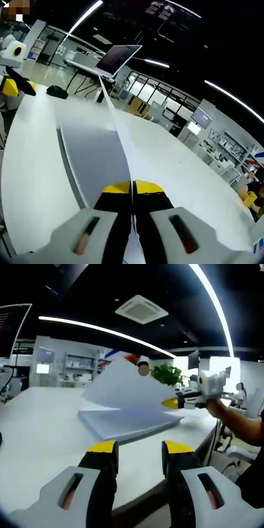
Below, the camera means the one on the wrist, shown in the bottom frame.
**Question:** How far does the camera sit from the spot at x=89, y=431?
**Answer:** Roughly 25.8 cm

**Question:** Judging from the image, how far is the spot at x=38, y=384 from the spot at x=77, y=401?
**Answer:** Roughly 250.6 cm

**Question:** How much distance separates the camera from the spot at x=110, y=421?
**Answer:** Roughly 30.5 cm

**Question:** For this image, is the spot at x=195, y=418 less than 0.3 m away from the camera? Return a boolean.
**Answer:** False

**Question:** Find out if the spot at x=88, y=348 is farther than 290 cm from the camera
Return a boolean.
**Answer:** True

